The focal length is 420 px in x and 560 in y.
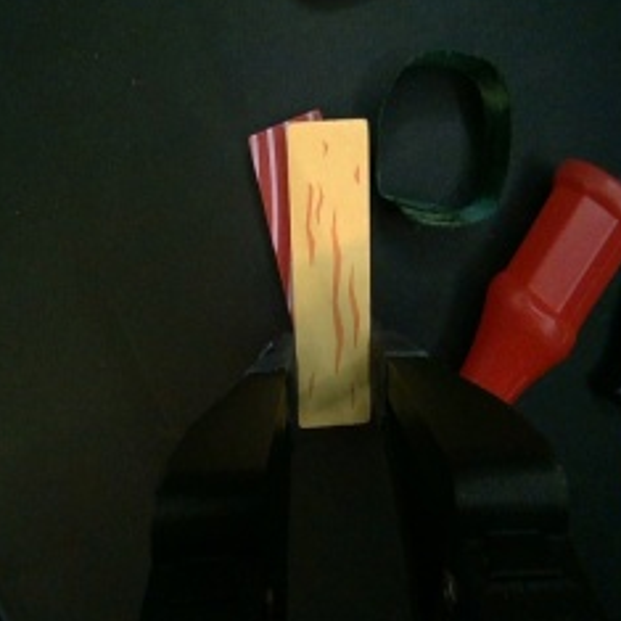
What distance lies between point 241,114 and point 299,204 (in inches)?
1.46

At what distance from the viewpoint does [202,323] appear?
0.152m

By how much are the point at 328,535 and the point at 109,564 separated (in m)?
0.089

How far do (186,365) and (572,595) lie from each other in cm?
12.7

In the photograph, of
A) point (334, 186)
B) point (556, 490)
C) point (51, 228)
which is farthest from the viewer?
point (51, 228)

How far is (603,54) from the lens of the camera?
0.442 ft

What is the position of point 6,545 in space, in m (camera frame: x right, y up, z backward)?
(-0.123, -0.071, -0.169)

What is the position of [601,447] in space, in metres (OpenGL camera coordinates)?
(0.110, -0.039, -0.155)

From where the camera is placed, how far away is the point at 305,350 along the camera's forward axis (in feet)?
0.427

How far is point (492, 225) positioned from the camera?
0.473 feet

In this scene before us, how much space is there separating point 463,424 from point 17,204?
6.22 inches

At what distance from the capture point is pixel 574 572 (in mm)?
68

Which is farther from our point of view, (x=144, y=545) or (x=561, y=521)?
(x=144, y=545)

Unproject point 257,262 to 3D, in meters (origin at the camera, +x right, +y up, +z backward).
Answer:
(-0.019, 0.013, -0.148)

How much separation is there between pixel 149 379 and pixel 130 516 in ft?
0.145

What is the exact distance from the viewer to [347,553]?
0.540 feet

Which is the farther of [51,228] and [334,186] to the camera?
[51,228]

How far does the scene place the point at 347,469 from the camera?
0.159 m

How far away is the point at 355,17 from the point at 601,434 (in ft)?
0.474

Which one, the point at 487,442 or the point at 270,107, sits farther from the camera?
the point at 270,107

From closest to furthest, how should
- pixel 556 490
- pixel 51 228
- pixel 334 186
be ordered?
1. pixel 556 490
2. pixel 334 186
3. pixel 51 228

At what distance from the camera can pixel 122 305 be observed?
0.152m

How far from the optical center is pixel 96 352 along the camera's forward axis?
0.156 m
